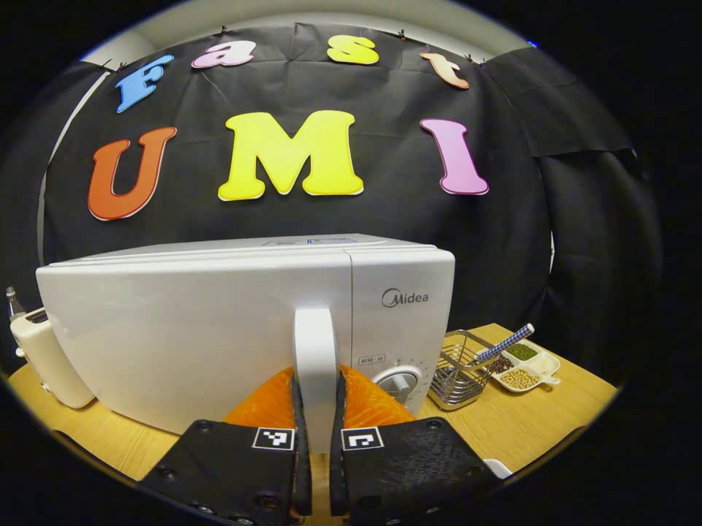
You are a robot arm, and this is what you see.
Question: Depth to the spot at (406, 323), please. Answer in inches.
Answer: 5.7 inches.

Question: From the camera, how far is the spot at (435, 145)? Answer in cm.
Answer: 55.4 centimeters.

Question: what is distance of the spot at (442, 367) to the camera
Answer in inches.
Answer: 11.9 inches.

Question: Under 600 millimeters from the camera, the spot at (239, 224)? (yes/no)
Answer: Yes.

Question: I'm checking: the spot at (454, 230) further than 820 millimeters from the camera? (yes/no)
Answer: No.

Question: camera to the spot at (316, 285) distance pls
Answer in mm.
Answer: 127 millimeters.

